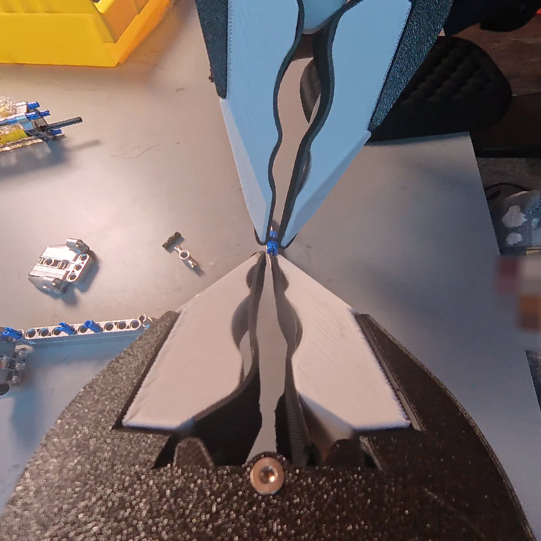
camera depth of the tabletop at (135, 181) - 26.3 cm
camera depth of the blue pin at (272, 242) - 15.6 cm
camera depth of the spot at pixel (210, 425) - 6.4 cm
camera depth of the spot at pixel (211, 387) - 7.1 cm
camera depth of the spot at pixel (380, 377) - 7.3 cm
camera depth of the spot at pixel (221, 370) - 7.5 cm
